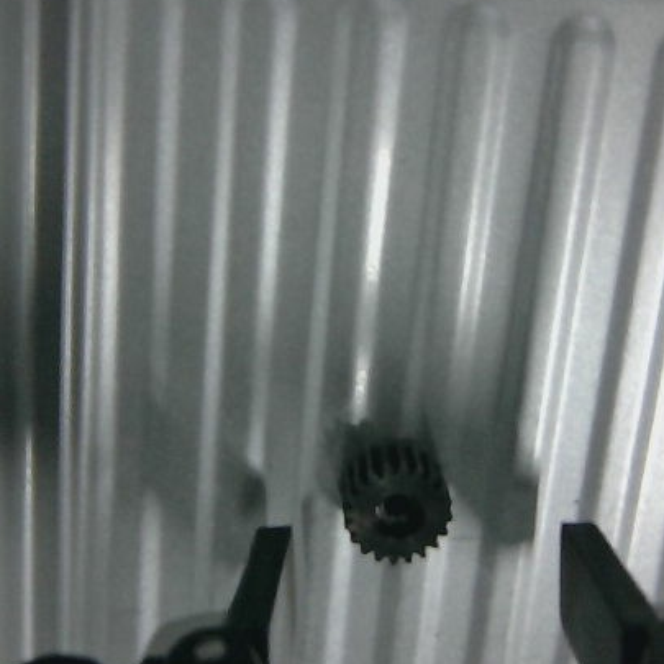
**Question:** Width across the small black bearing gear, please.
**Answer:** ~2.1cm

